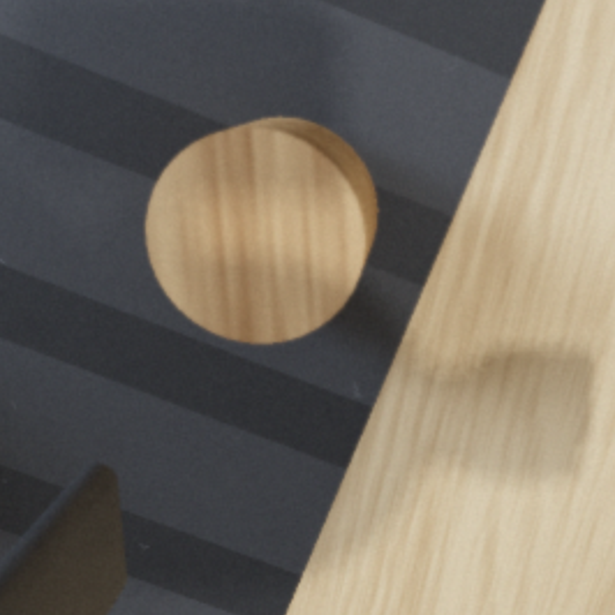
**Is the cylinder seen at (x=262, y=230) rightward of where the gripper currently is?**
no

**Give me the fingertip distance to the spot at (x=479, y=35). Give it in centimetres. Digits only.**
8.8

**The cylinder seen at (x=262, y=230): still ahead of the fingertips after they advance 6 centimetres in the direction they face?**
no

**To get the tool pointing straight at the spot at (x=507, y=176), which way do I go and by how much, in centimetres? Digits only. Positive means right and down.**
1.6, -4.4

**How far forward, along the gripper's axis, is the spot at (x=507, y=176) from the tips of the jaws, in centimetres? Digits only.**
5.2

